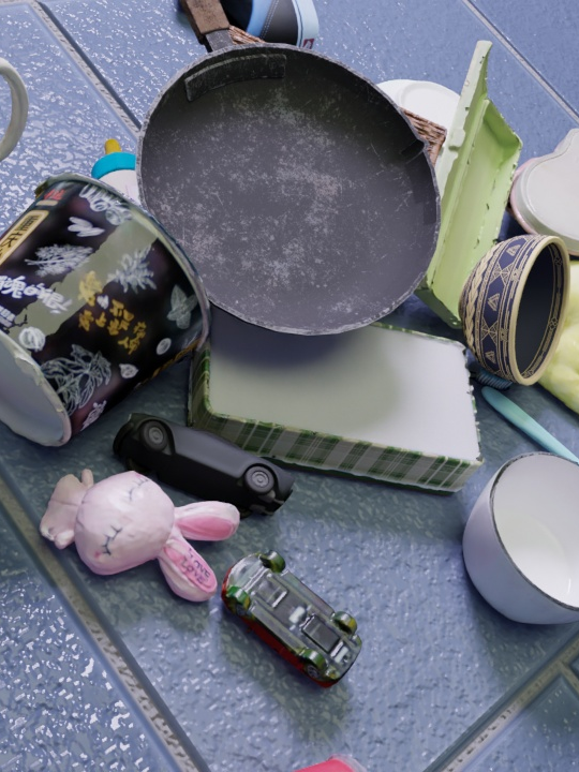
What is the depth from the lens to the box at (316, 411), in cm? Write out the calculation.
Edge pixels: (190, 368), (476, 420)
Physical size across the line of sight ~ 20.2 cm
Apparent size = sqrt((476 - 190)**2 + (420 - 368)**2) = 291 px
Focal length ~ 980 px
Distance from the camera = focal length * physical size / apparent size = 980 * 20.2 / 291 = 68.0 cm
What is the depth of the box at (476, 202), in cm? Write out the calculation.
Edge pixels: (491, 42), (423, 302)
Physical size across the line of sight ~ 21.1 cm
Apparent size = sqrt((491 - 423)**2 + (302 - 42)**2) = 269 px
Distance from the camera = focal length * physical size / apparent size = 980 * 21.1 / 269 = 76.9 cm
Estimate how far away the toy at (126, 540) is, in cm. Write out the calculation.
Edge pixels: (39, 522), (217, 580)
Physical size across the line of sight ~ 10.8 cm
Apparent size = sqrt((217 - 39)**2 + (580 - 522)**2) = 187 px
Distance from the camera = focal length * physical size / apparent size = 980 * 10.8 / 187 = 56.6 cm
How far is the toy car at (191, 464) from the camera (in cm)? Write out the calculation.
Edge pixels: (118, 431), (287, 499)
Physical size across the line of sight ~ 11.3 cm
Apparent size = sqrt((287 - 118)**2 + (499 - 431)**2) = 182 px
Distance from the camera = focal length * physical size / apparent size = 980 * 11.3 / 182 = 60.8 cm
